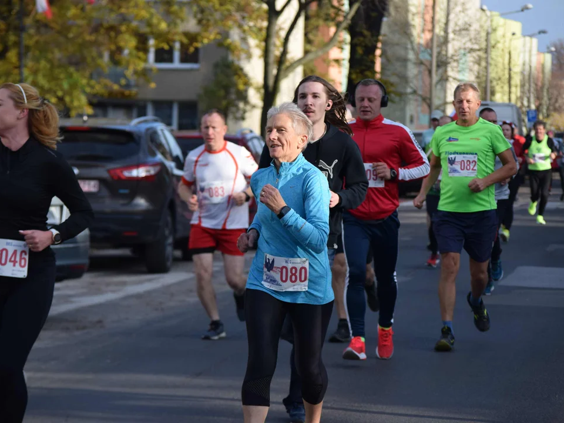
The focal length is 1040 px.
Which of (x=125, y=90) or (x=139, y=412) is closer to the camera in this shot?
(x=139, y=412)

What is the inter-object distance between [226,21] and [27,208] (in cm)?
2321

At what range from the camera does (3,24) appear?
26.7 metres

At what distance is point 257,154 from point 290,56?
35.2 metres

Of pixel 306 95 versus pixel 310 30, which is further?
pixel 310 30

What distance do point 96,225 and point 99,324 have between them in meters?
3.31

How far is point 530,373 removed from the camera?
23.4 ft

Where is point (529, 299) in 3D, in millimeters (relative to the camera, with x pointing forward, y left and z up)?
(10808, -2586, -917)

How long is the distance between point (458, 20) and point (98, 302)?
156ft

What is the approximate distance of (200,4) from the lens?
26370 millimetres

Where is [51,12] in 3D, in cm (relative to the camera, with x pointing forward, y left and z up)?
(2676, 593, 513)

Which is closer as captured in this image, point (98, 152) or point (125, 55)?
point (98, 152)

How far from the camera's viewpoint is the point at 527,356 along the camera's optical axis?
25.4 ft

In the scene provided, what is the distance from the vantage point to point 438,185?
42.2 feet

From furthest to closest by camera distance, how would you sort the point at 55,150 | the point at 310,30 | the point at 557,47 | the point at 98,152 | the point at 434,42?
1. the point at 557,47
2. the point at 310,30
3. the point at 434,42
4. the point at 98,152
5. the point at 55,150

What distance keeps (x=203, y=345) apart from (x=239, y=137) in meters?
8.91

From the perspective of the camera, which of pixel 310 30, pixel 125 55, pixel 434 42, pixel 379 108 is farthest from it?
pixel 310 30

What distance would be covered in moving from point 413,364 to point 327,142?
7.25 ft

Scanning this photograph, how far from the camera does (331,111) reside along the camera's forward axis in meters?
6.34

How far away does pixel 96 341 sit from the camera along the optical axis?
864cm

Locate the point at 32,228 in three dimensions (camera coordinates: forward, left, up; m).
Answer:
(5.09, 1.23, -0.08)

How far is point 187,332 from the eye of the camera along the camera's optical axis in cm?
906

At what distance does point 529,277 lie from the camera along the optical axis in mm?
12759
